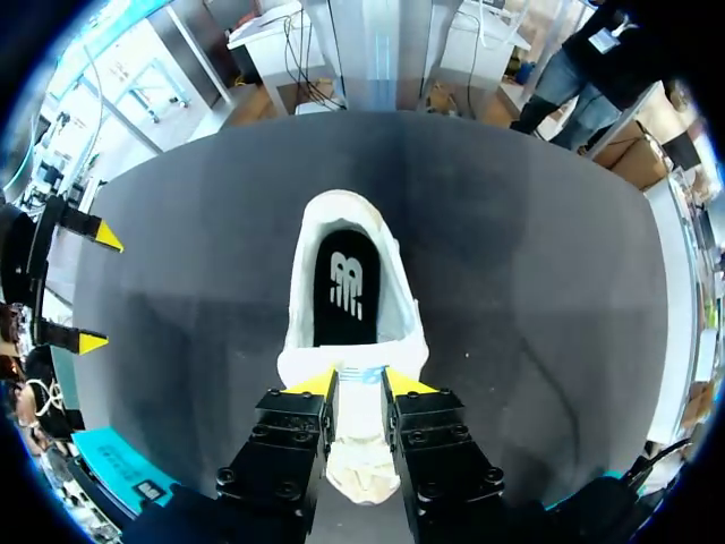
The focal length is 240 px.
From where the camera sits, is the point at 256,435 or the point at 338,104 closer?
the point at 256,435

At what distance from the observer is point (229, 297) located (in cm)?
26.4

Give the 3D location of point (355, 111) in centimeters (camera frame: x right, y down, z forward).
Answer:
(-0.9, -25.6, 30.7)

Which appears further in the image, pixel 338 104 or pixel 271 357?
pixel 338 104

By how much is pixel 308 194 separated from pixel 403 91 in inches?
19.95

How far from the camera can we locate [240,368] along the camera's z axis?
0.806 feet

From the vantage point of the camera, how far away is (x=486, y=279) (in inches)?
9.70

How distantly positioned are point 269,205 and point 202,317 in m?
0.172

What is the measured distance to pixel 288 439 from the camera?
2.49 inches

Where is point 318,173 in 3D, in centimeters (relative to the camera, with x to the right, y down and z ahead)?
(-5.4, -13.4, 28.7)

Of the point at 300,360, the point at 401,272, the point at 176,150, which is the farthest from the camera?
the point at 176,150

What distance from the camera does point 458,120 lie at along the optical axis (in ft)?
0.962

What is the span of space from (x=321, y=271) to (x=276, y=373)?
5.13 inches

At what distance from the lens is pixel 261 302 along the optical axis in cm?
26.0

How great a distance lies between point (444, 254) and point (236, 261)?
0.822 ft

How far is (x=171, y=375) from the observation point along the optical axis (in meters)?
0.249

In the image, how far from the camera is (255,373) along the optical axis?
0.800 feet

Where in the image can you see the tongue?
[359, 394]
